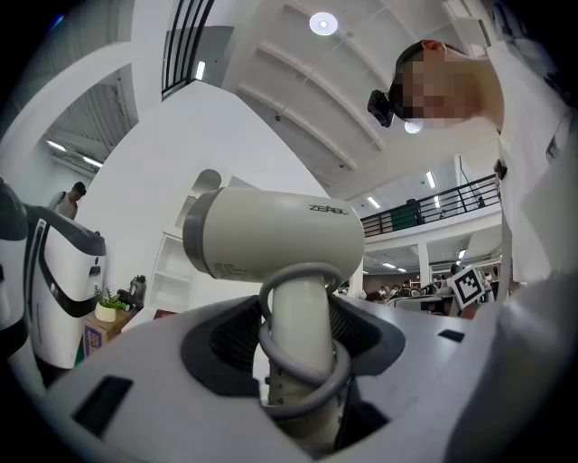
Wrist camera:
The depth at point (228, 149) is five feet.
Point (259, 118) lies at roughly six feet from the camera.
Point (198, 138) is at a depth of four feet.
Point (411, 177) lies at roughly twelve feet from the camera.
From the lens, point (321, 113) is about twelve feet away.
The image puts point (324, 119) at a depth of thirteen feet.
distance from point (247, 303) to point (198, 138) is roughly six feet
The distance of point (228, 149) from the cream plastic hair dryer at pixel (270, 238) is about six feet.
